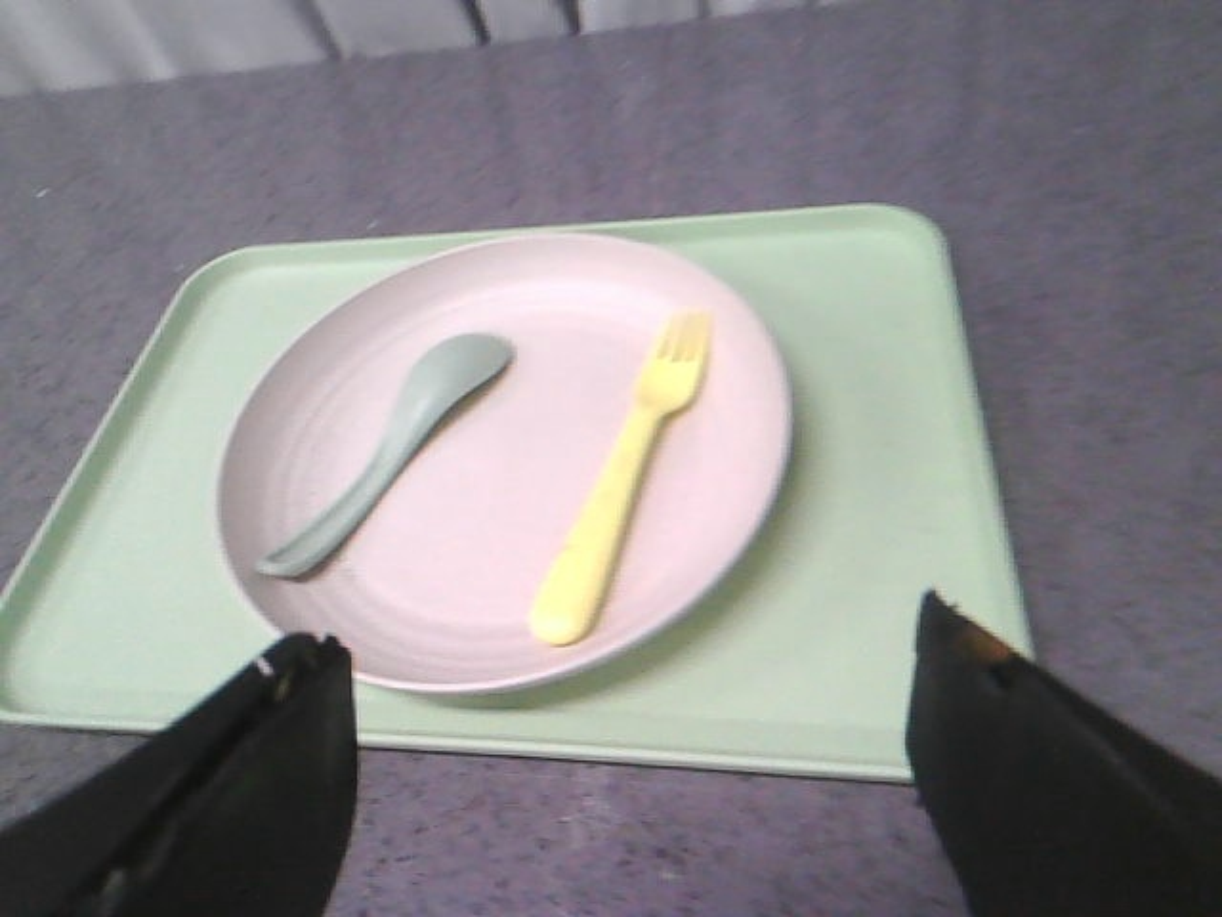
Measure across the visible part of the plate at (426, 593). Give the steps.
Real span ≈ 21.7 cm
Edge pixels: (251, 600), (763, 326)
Apparent span = √((763 - 251)² + (600 - 326)²) = 581 px
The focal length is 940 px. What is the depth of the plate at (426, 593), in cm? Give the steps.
Depth = focal length · real span / apparent span = 940 · 21.7 / 581 = 35.1 cm
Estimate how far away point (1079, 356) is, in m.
0.376
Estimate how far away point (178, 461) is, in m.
0.427
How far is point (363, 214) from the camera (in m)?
0.536
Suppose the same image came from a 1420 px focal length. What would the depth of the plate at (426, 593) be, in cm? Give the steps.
Depth = focal length · real span / apparent span = 1420 · 21.7 / 581 = 53.0 cm
